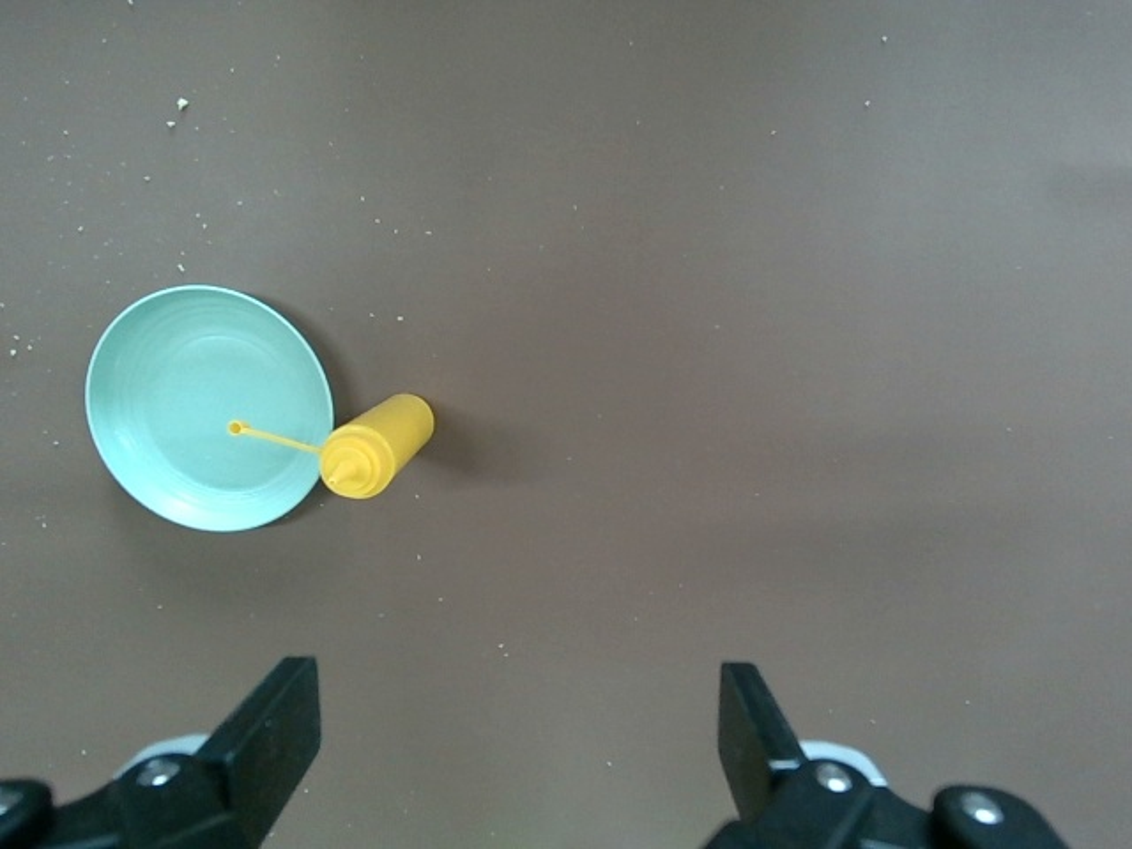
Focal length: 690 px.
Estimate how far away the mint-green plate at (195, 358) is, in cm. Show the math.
Physical size ≈ 19.5 cm
Edges: (176, 521), (238, 294)
Size in the image = √((238 - 176)² + (521 - 294)²) = 235 px
Depth = focal length · physical size / size in the image = 690 · 19.5 / 235 = 57.3 cm
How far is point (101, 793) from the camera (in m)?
0.103
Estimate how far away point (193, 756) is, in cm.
11.2
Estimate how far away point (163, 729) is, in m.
0.622
